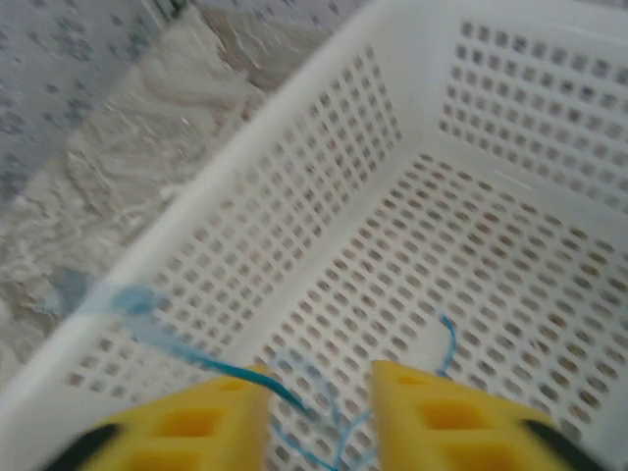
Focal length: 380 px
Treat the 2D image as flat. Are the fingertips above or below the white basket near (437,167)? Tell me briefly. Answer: The fingertips appear below the white basket near (437,167) in the 2D image.
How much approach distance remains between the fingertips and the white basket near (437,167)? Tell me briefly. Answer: It's 21 centimetres.
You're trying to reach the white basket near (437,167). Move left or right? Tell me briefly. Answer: Right.
